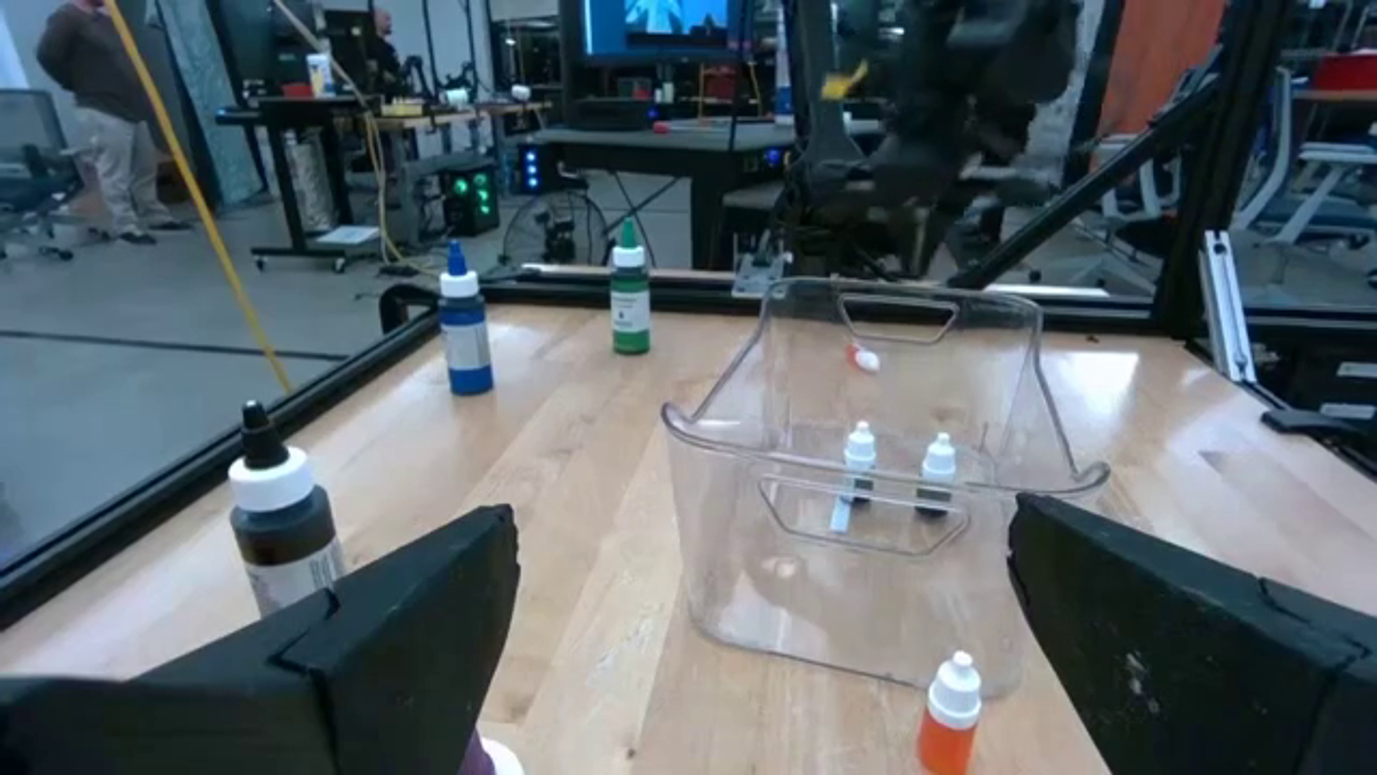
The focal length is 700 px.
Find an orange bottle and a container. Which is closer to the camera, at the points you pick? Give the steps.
Orange bottle: at (954, 692), depth: about 23.3 cm
Container: at (868, 601), depth: about 28.1 cm
Depths: 23.3 < 28.1
Closer: orange bottle
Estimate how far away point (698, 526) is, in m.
0.284
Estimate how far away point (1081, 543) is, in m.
0.088
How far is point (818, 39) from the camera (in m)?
0.636
